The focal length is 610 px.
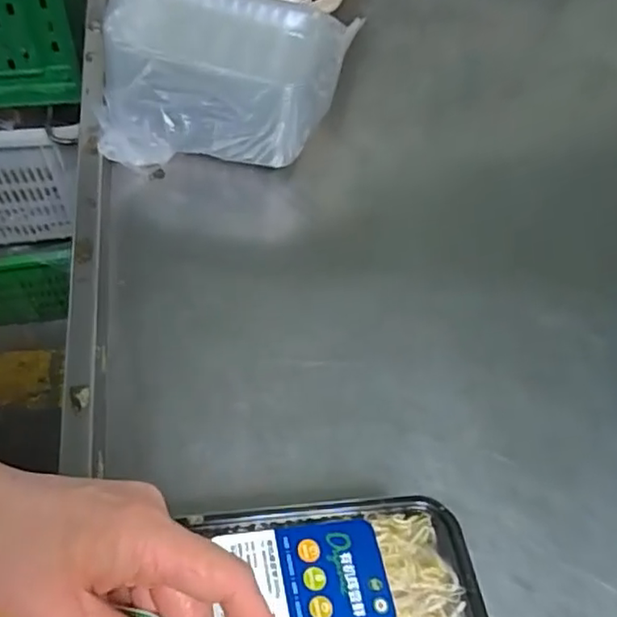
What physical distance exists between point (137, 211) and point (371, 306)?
25.0 centimetres

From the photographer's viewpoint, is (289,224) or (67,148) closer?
(289,224)

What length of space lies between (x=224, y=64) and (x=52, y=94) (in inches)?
18.12

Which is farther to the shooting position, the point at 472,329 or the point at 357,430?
the point at 472,329

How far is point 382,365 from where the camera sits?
49.6 centimetres

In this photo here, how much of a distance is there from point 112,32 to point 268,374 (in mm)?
308

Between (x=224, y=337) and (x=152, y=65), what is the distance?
23.2 centimetres

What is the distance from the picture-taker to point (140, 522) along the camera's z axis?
0.684 ft

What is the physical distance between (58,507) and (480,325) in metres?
0.396

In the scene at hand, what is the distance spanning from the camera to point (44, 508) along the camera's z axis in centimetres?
20.7

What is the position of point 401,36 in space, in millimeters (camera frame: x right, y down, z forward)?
(105, -331, 785)

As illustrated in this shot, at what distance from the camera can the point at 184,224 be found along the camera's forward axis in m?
0.610

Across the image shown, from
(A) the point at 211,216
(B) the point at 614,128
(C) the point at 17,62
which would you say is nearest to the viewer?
(A) the point at 211,216

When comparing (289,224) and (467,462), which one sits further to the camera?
(289,224)

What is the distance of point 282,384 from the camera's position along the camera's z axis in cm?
47.6

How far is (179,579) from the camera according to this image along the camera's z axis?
8.13 inches

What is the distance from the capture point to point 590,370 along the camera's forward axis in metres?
0.511

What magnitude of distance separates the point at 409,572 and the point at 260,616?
165mm

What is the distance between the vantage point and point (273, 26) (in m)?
0.536

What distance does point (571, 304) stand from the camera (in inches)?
21.27

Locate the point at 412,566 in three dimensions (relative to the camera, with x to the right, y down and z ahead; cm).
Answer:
(5.6, 15.0, 35.8)

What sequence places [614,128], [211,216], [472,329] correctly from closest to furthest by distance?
[472,329] → [211,216] → [614,128]

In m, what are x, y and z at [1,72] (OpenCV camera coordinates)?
(-0.423, -0.321, 0.788)
